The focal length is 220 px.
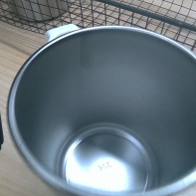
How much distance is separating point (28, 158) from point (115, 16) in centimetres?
26.8

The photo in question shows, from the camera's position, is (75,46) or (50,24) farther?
(50,24)

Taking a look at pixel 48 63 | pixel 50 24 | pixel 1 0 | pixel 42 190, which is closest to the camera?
pixel 48 63

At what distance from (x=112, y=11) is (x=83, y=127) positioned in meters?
0.217

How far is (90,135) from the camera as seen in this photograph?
0.136 meters

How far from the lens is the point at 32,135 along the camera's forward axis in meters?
0.094

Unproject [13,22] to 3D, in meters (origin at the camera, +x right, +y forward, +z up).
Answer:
(-0.118, 0.292, 0.106)

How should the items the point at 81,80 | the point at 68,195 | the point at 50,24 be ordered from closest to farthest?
the point at 68,195 → the point at 81,80 → the point at 50,24

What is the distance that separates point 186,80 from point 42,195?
13.1 cm

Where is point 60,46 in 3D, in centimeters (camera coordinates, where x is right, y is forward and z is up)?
(-1.7, 9.5, 2.3)

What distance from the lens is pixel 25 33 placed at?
27.6 cm

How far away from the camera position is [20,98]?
0.273 feet

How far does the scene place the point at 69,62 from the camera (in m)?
0.103

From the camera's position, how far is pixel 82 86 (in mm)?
118

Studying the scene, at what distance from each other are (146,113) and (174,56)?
1.48 inches

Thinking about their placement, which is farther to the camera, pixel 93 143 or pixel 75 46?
pixel 93 143

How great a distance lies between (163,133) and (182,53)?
42 millimetres

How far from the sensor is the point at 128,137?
13.4 centimetres

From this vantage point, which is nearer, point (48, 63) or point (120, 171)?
point (48, 63)

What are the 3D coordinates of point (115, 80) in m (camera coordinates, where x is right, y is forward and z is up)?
(0.010, 0.119, 0.009)

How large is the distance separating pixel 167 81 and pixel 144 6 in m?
0.249

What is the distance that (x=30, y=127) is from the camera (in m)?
0.093

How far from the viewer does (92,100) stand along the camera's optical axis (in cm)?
12.6
